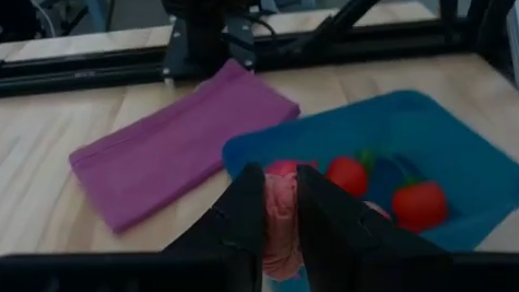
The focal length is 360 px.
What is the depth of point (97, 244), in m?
0.296
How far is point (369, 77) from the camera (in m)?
0.449
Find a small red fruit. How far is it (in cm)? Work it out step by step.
Pixel: (346, 173)
Opposite edges: (331, 162), (367, 187)
Apparent size = sqrt((367 - 331)^2 + (187 - 162)^2) = 44 px
Real size: about 3.5 cm
Depth = focal length * real size / apparent size = 360 * 3.5 / 44 = 28.6 cm
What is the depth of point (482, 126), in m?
0.361
